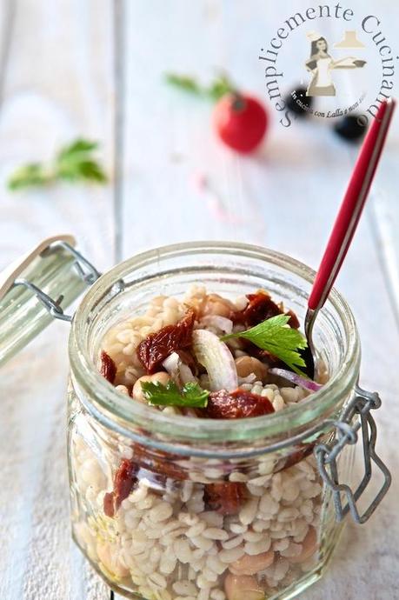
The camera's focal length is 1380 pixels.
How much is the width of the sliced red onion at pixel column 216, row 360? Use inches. 0.4 inches
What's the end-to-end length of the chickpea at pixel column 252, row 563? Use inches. 0.5 inches
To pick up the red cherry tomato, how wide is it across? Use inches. 1.0 inches
